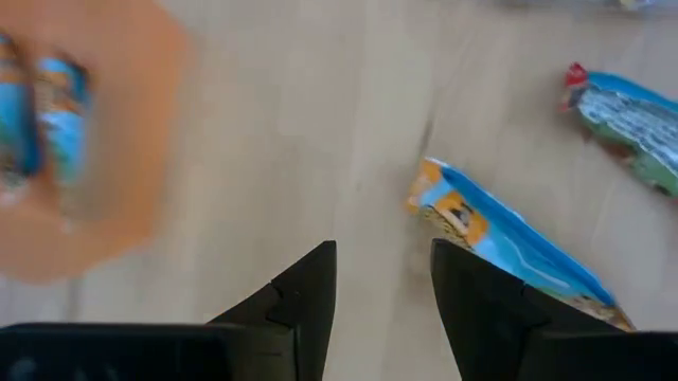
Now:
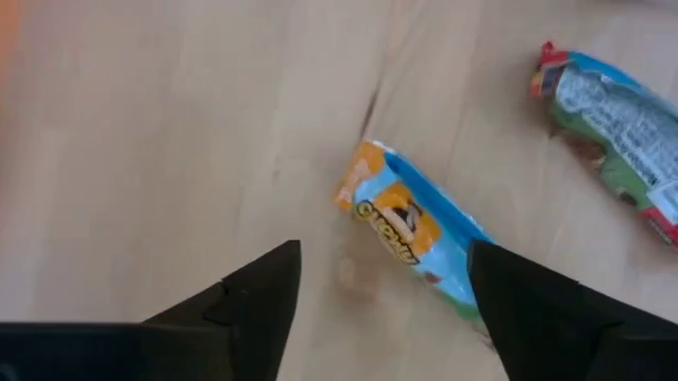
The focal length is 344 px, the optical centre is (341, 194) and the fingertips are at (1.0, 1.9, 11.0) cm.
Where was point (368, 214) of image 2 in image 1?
[431, 215]
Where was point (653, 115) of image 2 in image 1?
[670, 120]
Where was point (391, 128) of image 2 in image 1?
[445, 146]
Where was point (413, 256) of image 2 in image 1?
[468, 246]
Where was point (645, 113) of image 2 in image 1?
[663, 119]
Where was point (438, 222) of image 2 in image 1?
[485, 218]
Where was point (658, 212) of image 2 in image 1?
out of view
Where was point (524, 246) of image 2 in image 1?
[567, 234]
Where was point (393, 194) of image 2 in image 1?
[449, 199]
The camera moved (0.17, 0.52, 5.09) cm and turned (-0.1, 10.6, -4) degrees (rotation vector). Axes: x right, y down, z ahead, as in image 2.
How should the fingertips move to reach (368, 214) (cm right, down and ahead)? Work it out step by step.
Match in image 1: (431, 215)
Lens distortion: small
Corrected for the turn = (431, 215) rotated by (0.1, -10.6, 4) degrees = (364, 218)
Parallax in x = 364 − 368 = -4 px, too small to triangulate
Depth ≈ 14.4 cm
Right of the camera = (x − centre x) × depth / focal length = (368 − 341) × 14.4 / 344 = 1.1 cm
Down from the camera = (y − centre y) × depth / focal length = (214 − 194) × 14.4 / 344 = 0.8 cm
From the fingertips = (right, down, depth) − fingertips = (1.1, 0.8, 14.4) − (1.0, 1.9, 11.0) = (0.1, -1.1, 3.4) cm
Between the fingers? no
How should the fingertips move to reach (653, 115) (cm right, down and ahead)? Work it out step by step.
Match in image 1: (670, 120)
Lens distortion: small
Corrected for the turn = (670, 120) rotated by (0.1, -10.6, 4) degrees = (569, 148)
Parallax in x = 569 − 653 = -84 px
Pixels from centre = 569 − 341 = 228 px
Depth = (focal length × move right − pixels from centre × move ahead) / parallax = (344 × 0.17 − 228 × 5.09) / (-84) = (58.48 − 1160.52) / (-84) = -1102.04 / (-84) = 13.1 cm
Right of the camera = (x − centre x) × depth / focal length = (653 − 341) × 13.1 / 344 = 11.9 cm
Down from the camera = (y − centre y) × depth / focal length = (115 − 194) × 13.1 / 344 = -3.0 cm
From the fingertips = (right, down, depth) − fingertips = (11.9, -3.0, 13.1) − (1.0, 1.9, 11.0) = (10.9, -4.9, 2.1) cm
Between the fingers? no
